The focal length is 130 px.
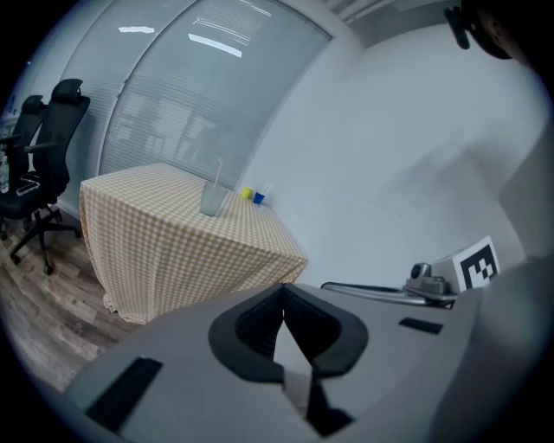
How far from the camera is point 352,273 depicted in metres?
0.34

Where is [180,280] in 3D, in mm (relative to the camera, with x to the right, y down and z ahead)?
(-328, 198, 354)

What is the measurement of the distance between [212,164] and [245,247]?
67.9 cm

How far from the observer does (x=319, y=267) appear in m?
0.45

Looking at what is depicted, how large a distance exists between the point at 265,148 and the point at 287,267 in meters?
0.76

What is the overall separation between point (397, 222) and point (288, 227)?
50.6 centimetres

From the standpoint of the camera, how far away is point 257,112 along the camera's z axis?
691 mm

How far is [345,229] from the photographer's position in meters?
0.40

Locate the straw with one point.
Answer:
(217,170)

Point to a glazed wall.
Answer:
[200, 96]

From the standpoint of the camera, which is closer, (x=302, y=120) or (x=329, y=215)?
(x=329, y=215)

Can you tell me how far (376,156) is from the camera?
33.5 cm

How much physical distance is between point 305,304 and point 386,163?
1.458 ft

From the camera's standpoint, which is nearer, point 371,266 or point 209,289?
point 371,266

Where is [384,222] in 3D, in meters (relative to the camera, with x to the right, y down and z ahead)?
(0.287, 0.004, 0.297)

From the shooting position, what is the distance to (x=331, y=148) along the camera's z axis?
1.778 ft

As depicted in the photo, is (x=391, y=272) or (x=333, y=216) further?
(x=333, y=216)

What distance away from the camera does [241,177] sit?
85.2 cm

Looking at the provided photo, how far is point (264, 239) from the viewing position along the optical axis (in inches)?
18.38
